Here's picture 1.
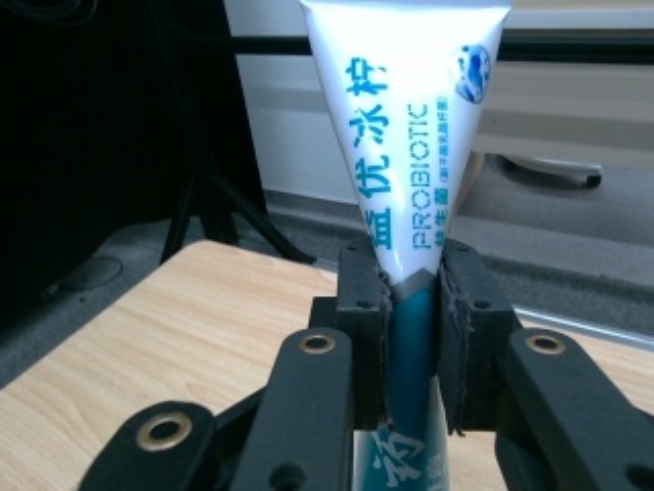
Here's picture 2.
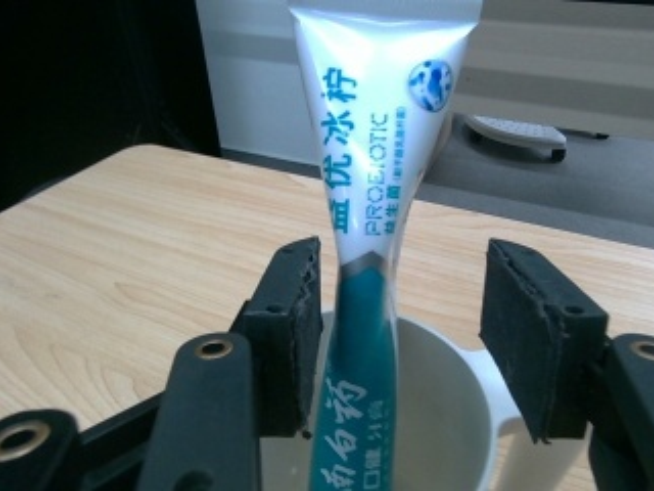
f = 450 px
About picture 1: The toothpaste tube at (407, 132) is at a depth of eight centimetres.
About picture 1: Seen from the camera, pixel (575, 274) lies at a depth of one hundred thirty-four centimetres.
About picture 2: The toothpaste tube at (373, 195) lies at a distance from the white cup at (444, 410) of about eight centimetres.
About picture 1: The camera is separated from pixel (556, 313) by one hundred twenty-three centimetres.
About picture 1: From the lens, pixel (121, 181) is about one hundred fifty-two centimetres away.
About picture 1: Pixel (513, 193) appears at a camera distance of one hundred seventy-nine centimetres.
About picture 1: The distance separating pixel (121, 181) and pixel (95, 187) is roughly nine centimetres.
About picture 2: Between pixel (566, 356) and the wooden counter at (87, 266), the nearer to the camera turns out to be pixel (566, 356).
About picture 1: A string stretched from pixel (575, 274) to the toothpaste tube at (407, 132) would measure one hundred forty-eight centimetres.
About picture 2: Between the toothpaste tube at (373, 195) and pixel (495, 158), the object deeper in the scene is pixel (495, 158).
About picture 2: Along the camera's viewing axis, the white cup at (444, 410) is thirteen centimetres out.
